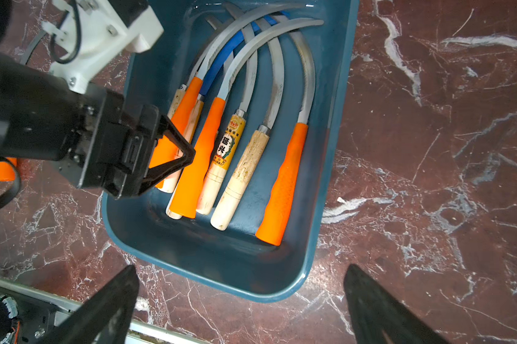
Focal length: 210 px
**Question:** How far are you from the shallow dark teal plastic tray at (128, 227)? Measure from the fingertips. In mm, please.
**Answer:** ~222mm

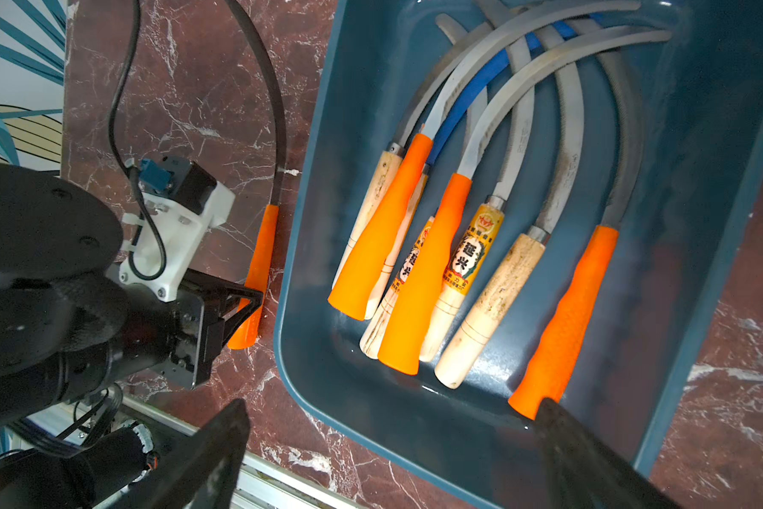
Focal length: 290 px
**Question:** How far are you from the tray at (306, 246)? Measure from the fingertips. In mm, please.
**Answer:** ~160mm

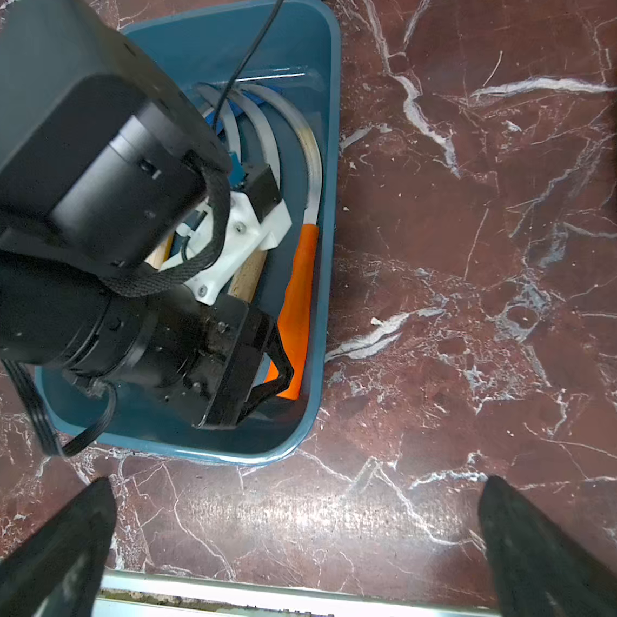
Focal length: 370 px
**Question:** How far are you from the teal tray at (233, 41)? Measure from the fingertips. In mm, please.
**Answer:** ~380mm

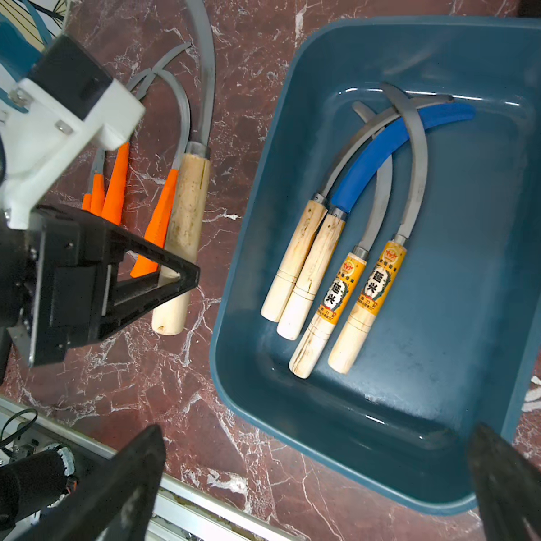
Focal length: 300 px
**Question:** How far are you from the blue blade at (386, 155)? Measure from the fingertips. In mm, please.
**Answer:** ~280mm

